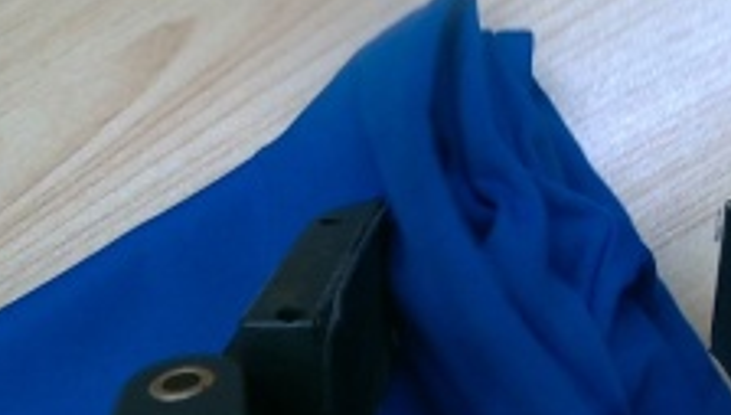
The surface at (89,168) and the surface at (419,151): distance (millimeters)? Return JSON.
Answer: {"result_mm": 84}
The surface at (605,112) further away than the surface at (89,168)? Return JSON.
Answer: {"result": false}
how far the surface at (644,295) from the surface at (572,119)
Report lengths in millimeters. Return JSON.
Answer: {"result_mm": 45}
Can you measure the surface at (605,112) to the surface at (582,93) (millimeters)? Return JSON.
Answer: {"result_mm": 6}
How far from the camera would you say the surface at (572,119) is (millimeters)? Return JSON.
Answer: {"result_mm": 128}
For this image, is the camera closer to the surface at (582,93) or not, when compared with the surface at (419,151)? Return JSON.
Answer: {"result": false}
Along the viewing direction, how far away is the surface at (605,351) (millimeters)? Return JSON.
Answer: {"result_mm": 88}
